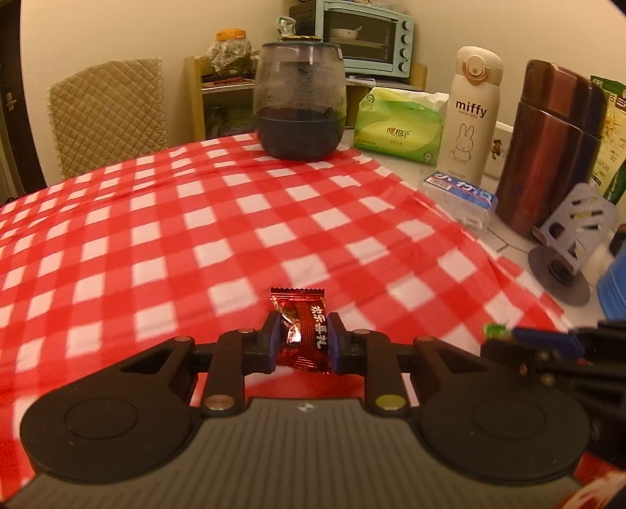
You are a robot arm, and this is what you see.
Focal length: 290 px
Point x=259, y=326 is at a depth of 17.0 cm.
The z-distance from the camera to point x=445, y=276 is 20.7 cm.
Between point x=180, y=42 and point x=79, y=263, the more distant from the lens is point x=180, y=42.
The distance from point x=79, y=263 to point x=445, y=276 is 31.1 cm.
The camera is separated from point x=481, y=279 by 20.2 cm.
Of point x=198, y=417 and point x=220, y=80, the one nearer the lens is point x=198, y=417.
